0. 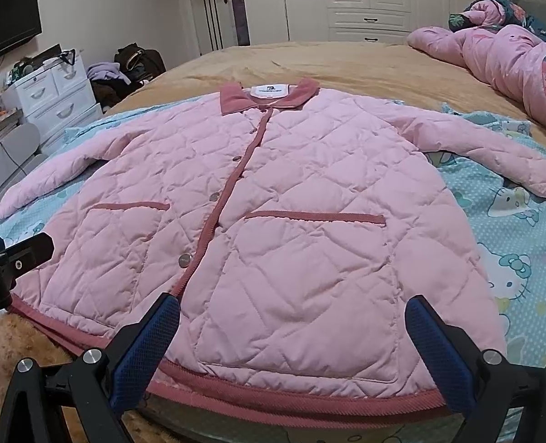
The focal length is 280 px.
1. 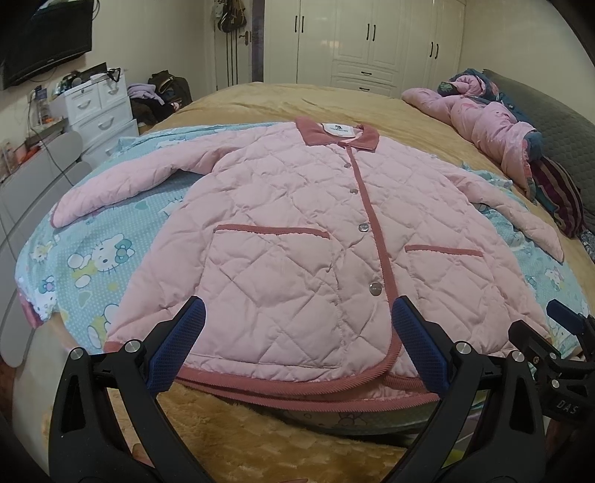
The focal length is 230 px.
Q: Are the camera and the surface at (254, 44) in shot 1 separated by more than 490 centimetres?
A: No
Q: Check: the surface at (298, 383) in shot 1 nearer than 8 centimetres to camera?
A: No
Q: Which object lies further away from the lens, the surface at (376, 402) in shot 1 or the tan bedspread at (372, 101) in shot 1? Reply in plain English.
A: Farther: the tan bedspread at (372, 101) in shot 1
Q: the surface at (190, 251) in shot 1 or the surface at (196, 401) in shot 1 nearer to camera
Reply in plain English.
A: The surface at (196, 401) in shot 1.
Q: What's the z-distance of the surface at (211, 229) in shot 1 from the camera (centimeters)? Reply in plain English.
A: 27.4 centimetres or so.
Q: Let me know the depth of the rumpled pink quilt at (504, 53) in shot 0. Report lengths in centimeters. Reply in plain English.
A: The camera is 55.2 centimetres from the rumpled pink quilt at (504, 53) in shot 0.
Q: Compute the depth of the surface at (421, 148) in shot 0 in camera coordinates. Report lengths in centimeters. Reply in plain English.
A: It's about 36.5 centimetres away.
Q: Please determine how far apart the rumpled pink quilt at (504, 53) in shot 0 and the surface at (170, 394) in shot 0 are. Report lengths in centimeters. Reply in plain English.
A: 115.3 centimetres
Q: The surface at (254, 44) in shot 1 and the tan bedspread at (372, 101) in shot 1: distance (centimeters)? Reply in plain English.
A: Around 187.3 centimetres, point to point.
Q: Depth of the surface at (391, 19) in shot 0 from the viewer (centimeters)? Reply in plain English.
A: The surface at (391, 19) in shot 0 sits about 190.8 centimetres away.
